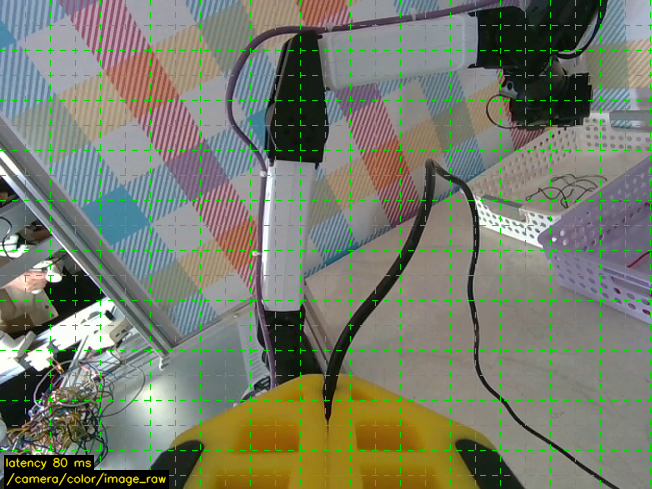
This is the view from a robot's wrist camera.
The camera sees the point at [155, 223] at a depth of 77.4 cm.
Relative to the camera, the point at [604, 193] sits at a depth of 52.4 cm.
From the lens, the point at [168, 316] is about 84.8 cm away.
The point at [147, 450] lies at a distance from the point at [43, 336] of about 82.8 cm.
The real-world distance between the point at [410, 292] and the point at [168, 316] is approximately 51.2 cm.
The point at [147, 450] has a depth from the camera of 62.2 cm.
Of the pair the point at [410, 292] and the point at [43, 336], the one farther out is the point at [43, 336].
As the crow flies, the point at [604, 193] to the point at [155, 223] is 74.0 cm.
